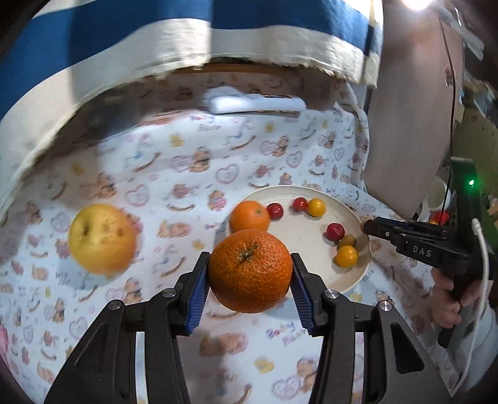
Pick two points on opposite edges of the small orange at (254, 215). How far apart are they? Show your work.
True size ≈ 4.9 cm
Edge pixels: (229, 217), (269, 214)
Size in the image = sqrt((269 - 229)^2 + (217 - 214)^2) = 40 px
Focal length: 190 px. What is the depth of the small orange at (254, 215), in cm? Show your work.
Distance from the camera = focal length * true size / size in the image = 190 * 4.9 / 40 = 23.3 cm
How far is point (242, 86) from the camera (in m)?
0.311
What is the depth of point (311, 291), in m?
0.075
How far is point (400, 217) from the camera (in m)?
0.318
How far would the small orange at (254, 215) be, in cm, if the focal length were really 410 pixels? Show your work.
Distance from the camera = focal length * true size / size in the image = 410 * 4.9 / 40 = 50.2 cm
